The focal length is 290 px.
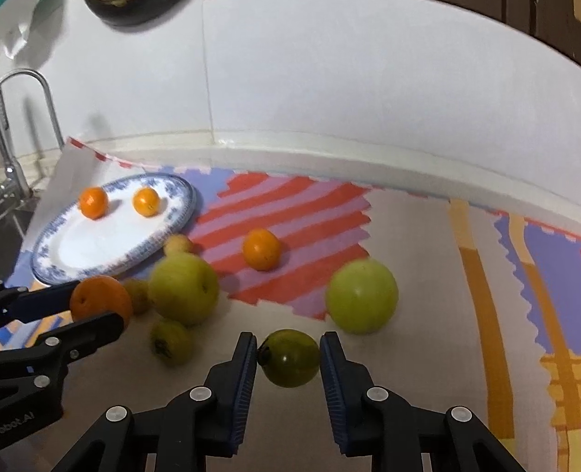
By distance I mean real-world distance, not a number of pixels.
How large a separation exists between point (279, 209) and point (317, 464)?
243 mm

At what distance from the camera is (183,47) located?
28.6 centimetres

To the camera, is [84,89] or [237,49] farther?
[84,89]

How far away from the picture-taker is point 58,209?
315mm

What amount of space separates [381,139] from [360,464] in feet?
1.023

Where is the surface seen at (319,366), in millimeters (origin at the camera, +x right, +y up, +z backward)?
(13, -57, -116)

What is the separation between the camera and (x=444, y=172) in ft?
0.966

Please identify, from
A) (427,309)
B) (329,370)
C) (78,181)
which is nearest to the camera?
(329,370)

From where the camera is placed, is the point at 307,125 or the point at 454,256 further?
the point at 307,125

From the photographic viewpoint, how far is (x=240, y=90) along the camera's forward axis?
312 mm

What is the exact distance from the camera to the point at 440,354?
16.6cm

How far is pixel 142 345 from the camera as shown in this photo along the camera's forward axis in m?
0.172

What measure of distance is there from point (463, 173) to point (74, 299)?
0.384 meters

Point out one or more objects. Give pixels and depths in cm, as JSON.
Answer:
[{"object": "small dark-green fruit", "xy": [290, 358], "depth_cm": 11.2}]

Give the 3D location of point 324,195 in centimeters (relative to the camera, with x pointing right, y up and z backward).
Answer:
(3.8, 4.6, -32.3)

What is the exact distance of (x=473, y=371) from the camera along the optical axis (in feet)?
0.497

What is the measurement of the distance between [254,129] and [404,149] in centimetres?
18.3

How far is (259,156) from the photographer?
0.345m
